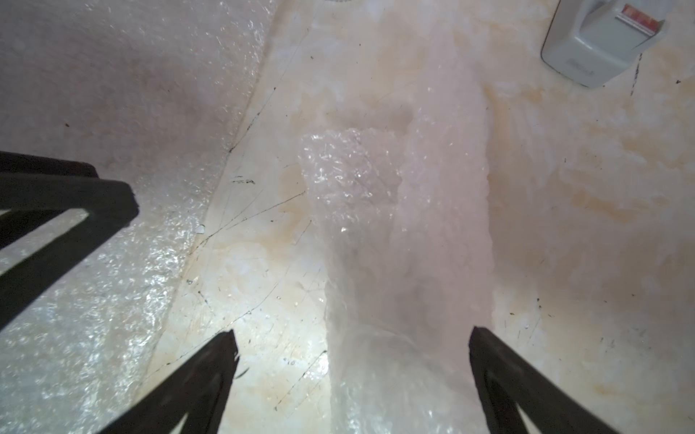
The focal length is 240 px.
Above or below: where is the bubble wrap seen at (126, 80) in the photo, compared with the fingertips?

above

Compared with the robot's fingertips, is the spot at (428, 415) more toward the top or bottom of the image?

bottom

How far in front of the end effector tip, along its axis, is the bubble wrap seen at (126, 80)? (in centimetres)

13.6 centimetres

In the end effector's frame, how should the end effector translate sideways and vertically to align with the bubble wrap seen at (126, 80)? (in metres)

left by 0.164 metres; up by 0.090 metres

